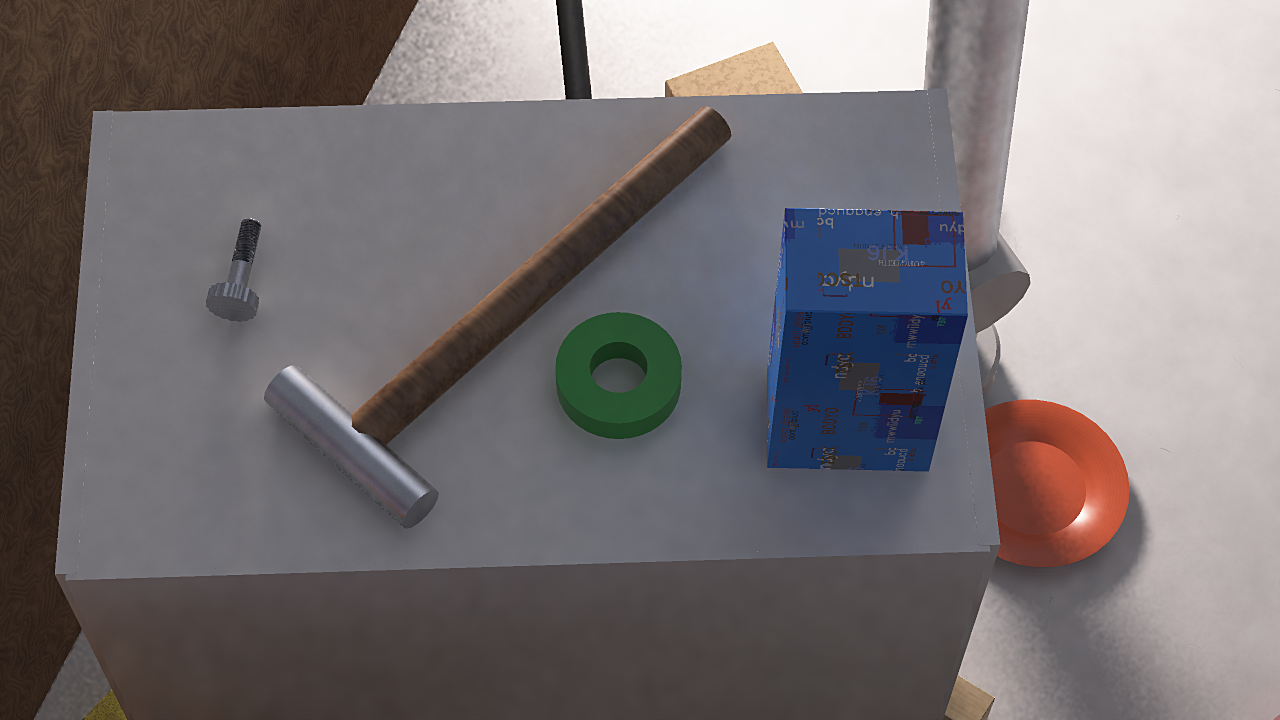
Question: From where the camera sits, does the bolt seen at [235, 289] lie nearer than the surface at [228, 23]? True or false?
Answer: true

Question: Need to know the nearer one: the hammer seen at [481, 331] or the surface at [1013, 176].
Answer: the hammer seen at [481, 331]

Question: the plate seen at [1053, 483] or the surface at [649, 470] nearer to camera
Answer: the surface at [649, 470]

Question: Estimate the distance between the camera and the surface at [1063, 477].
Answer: 6.6ft

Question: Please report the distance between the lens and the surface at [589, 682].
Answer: 4.8ft

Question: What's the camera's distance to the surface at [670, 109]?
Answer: 4.8ft

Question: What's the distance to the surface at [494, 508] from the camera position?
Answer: 4.4ft

